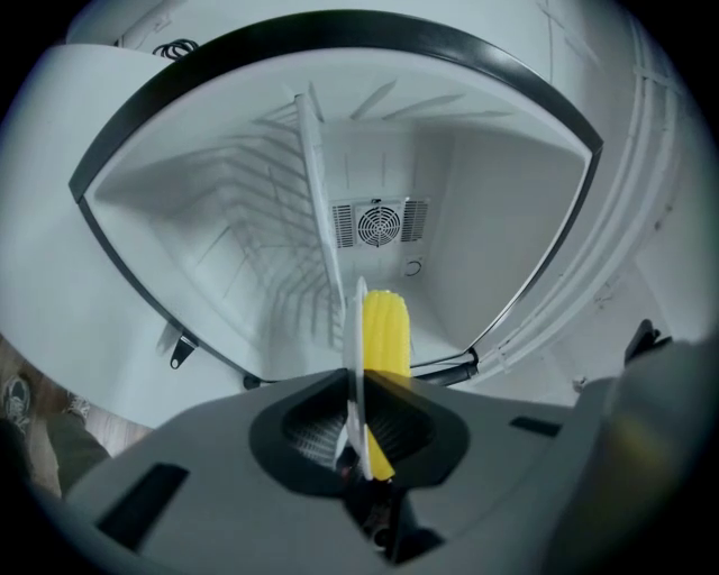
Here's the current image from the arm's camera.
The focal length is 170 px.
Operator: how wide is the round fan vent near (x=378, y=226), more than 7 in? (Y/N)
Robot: N
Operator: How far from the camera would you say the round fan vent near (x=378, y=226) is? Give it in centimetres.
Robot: It's 30.8 cm away.
